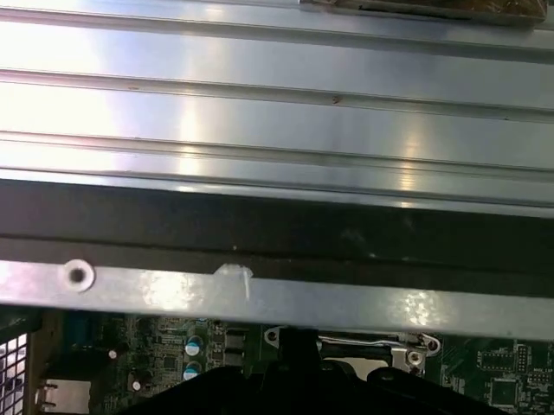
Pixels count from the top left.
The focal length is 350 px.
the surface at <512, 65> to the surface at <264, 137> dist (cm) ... 17.4
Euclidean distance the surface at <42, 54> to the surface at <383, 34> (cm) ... 22.3
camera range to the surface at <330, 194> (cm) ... 22.7
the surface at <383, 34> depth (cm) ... 22.6
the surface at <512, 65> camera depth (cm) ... 22.7
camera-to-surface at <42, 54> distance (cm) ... 21.9
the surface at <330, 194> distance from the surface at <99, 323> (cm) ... 16.1
